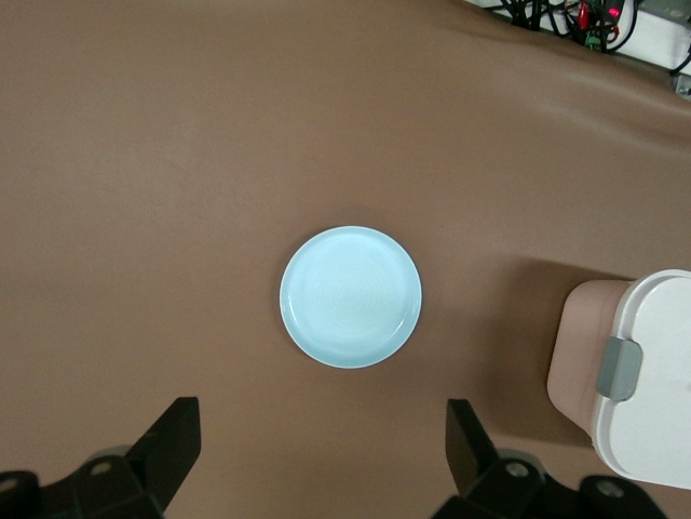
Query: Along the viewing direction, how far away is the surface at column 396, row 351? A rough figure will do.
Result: 576 mm
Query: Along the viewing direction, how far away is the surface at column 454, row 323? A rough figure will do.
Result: 583 mm
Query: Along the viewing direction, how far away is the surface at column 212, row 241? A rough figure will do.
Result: 538 mm
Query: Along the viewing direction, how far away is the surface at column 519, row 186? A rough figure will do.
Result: 584 mm
